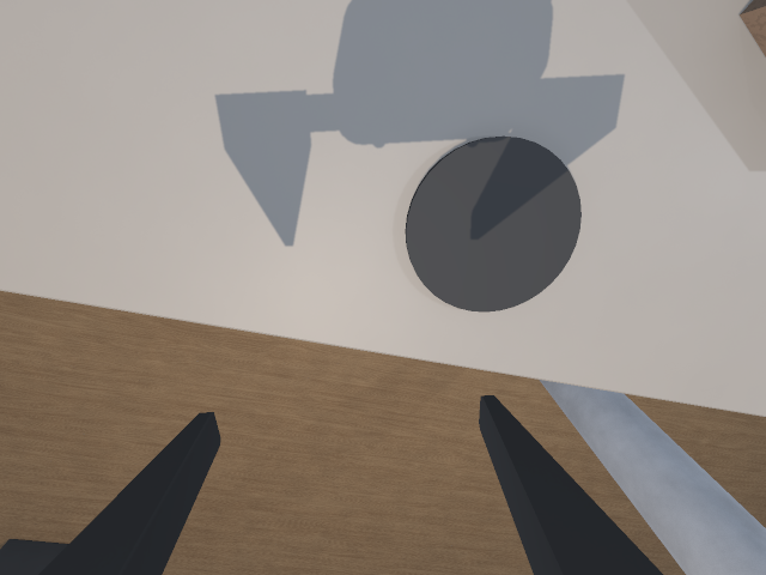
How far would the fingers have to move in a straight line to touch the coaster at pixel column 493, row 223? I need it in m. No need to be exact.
0.12 metres
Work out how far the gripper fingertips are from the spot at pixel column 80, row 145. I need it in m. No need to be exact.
0.17 metres
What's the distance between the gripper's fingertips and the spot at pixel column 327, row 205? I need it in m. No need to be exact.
0.11 metres
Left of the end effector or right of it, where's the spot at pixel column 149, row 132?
Left
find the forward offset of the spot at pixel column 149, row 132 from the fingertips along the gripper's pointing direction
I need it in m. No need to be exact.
0.10 metres
